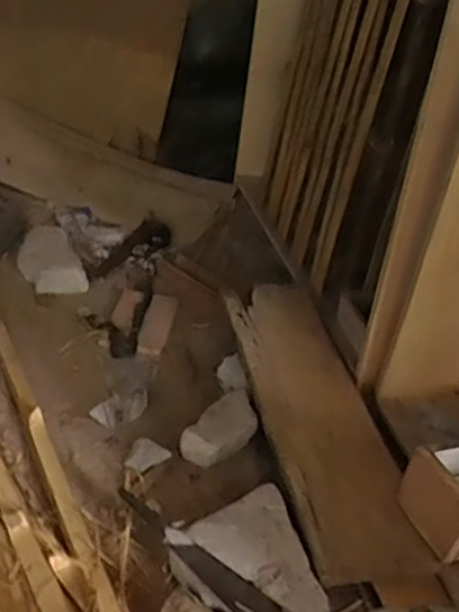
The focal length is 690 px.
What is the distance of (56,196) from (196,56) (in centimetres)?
55.2

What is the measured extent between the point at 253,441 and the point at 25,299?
1.941 feet

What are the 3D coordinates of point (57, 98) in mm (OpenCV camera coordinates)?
(-505, -611, 2013)

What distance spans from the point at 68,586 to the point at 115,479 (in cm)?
19.0

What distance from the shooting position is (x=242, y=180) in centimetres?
184.4

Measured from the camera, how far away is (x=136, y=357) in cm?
134.2

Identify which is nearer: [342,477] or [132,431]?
[342,477]

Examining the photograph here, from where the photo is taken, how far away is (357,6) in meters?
1.28

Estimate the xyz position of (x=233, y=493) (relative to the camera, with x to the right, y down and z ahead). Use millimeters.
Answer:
(6, 301, 1115)

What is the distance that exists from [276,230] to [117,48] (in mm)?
890

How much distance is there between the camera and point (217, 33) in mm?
1829

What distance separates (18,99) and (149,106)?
0.39 m

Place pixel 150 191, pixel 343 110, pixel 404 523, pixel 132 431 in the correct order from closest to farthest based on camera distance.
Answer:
pixel 404 523
pixel 132 431
pixel 343 110
pixel 150 191

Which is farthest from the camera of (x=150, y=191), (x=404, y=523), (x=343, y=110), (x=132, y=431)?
(x=150, y=191)

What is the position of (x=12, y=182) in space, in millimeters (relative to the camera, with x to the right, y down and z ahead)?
(-598, -340, 1889)

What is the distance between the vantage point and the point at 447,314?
1.19 metres

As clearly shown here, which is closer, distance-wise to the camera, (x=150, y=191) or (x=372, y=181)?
(x=372, y=181)

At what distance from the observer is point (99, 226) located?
66.86 inches

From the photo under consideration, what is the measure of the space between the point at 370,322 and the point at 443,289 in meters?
0.14

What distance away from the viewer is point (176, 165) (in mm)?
2093

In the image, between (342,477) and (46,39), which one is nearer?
(342,477)

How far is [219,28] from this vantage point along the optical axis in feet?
5.96

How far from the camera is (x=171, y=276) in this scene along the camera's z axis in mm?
1560
